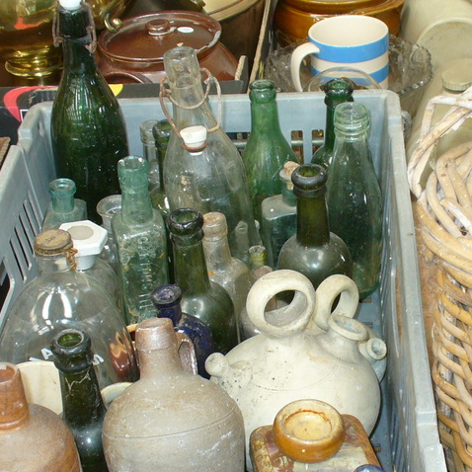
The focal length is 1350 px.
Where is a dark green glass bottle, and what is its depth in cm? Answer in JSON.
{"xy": [85, 109], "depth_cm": 143.8}
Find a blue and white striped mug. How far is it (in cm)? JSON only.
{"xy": [346, 47], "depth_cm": 163.8}
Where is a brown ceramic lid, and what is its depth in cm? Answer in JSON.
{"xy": [159, 37], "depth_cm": 166.6}
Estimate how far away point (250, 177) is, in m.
1.49
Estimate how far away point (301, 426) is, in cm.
113.9
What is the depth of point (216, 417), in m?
1.10
